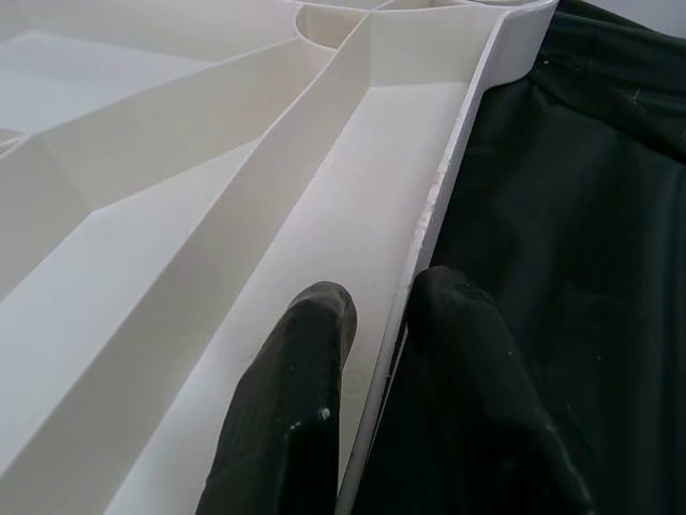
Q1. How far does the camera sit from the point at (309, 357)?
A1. roughly 2.6 inches

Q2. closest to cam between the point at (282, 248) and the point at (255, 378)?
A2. the point at (255, 378)

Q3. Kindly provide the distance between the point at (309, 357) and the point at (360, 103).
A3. roughly 7.4 inches

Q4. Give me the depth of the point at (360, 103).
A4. roughly 8.9 inches

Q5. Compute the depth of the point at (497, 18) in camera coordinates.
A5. roughly 7.5 inches

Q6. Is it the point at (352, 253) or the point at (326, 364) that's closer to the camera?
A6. the point at (326, 364)

